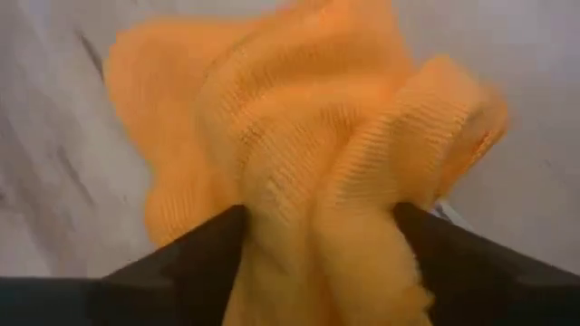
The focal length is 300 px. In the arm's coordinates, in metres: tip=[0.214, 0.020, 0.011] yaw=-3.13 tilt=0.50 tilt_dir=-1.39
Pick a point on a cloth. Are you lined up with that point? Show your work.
Cloth: pixel (308, 136)
Where the gripper would land: (320, 215)
Error right in the picture: about -0.004 m
Error up in the picture: about 0.027 m
Picture right, in the arm's axes = (cos(yaw), sin(yaw)) = (cos(-3.13), sin(-3.13)) = (-1.000, -0.012)
Picture up, in the arm's axes = (-sin(yaw), cos(yaw)) = (0.012, -1.000)
Move = error right * picture right + error up * picture up = -0.004 * (-1.000, -0.012) + 0.027 * (0.012, -1.000) = (0.004, -0.027) m
Goal = tip + move = (0.214, 0.020) + (0.004, -0.027) = (0.218, -0.007) m
Length of the move = sqrt(0.004^2 + (-0.027)^2) = 0.027 m
Lined up (within 0.02 m)? 0.027 >= 0.02, so no
